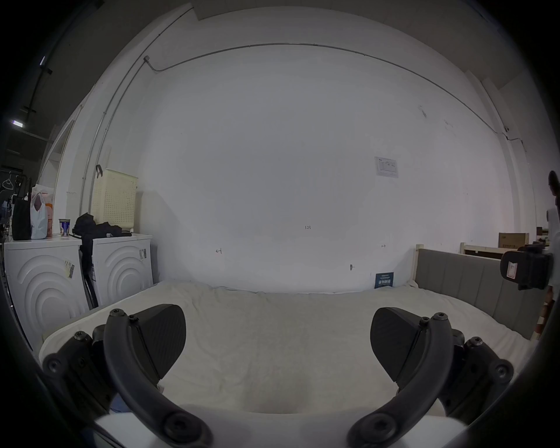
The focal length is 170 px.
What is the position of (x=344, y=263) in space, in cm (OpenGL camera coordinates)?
(47.1, -28.1, -114.0)

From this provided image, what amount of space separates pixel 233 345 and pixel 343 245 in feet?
3.14

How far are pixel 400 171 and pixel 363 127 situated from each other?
0.50 m

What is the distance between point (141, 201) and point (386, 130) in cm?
239.7

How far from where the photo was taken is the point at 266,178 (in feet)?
3.85

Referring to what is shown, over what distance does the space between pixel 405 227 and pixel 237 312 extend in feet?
4.51

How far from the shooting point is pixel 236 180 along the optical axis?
1182 millimetres

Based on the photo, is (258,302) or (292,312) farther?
(258,302)

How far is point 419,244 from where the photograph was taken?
1049 mm

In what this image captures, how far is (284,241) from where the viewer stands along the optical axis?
1159 mm

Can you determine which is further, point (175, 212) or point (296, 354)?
point (175, 212)

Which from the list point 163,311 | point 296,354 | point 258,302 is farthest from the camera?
point 258,302

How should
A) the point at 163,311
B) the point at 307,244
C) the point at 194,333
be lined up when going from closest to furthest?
the point at 163,311
the point at 194,333
the point at 307,244

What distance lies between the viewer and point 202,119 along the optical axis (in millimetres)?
1209

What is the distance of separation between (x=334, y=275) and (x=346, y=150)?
0.97 meters

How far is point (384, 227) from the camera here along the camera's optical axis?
113.7cm

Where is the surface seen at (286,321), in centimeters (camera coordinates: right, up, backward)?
(2.8, -45.6, -69.9)

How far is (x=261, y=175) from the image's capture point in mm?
1175

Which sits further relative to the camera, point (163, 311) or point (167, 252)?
point (167, 252)

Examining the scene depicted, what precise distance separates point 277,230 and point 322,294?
21.62 inches

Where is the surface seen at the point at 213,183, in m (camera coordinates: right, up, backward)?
(-0.513, 0.316, -1.191)

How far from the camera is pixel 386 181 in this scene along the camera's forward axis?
114.5 cm

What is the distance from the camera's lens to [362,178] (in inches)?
45.38
